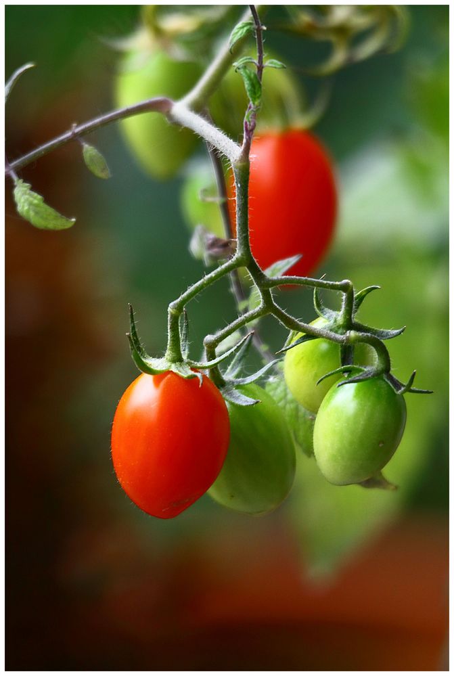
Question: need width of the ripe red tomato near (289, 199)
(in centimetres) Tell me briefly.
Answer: Probably around 3.0 centimetres.

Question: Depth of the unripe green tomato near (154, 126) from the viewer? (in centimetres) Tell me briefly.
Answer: Somewhere near 32.7 centimetres.

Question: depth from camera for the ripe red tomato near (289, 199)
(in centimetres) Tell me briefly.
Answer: The depth is 30.7 centimetres.

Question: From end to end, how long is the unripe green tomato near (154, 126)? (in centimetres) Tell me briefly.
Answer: That's around 3.8 centimetres.

